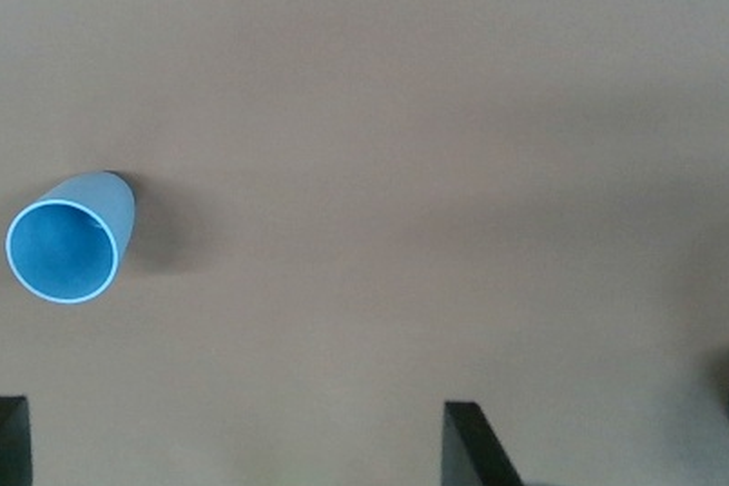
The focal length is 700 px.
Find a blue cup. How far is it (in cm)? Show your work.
Location: (69, 240)
Opposite edges: (26, 287), (127, 186)
Apparent size = sqrt((127 - 26)**2 + (287 - 186)**2) = 143 px
Real size ~ 10.8 cm
Distance from the camera = focal length * real size / apparent size = 700 * 10.8 / 143 = 52.9 cm
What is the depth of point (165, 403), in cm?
63.9
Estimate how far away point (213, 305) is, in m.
0.61
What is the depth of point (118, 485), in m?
0.67
